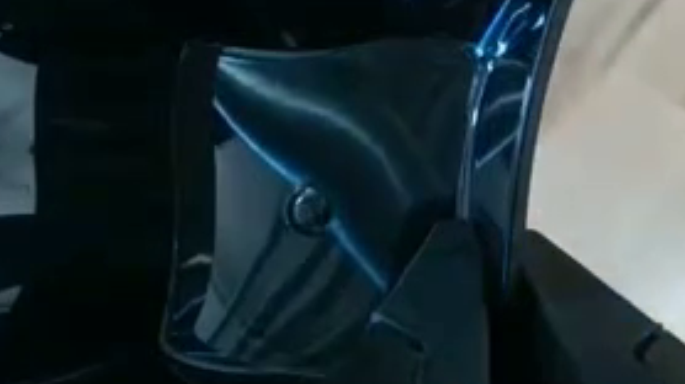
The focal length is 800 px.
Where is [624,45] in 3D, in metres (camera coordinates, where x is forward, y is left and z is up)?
(0.322, -0.119, 0.062)

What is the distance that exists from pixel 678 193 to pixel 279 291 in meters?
0.23

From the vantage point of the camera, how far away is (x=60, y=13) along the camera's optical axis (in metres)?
0.14

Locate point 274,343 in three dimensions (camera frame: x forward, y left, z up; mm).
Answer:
(139, 11, -25)

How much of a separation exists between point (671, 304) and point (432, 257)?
9.66 inches

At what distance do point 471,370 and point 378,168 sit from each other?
0.07 meters

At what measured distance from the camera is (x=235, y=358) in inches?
5.59

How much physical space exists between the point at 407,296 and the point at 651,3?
284 mm

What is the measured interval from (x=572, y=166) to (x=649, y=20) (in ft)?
0.23

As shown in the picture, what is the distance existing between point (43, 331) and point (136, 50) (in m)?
0.05

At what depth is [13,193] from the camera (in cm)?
14.5

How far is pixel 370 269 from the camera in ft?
0.43

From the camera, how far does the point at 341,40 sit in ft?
0.43

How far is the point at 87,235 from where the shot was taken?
0.486 ft

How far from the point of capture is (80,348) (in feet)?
0.48

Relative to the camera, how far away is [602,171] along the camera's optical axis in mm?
318

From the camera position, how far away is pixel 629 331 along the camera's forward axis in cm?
7.4

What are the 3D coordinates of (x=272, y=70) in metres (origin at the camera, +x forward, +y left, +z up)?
(0.139, 0.012, 0.021)
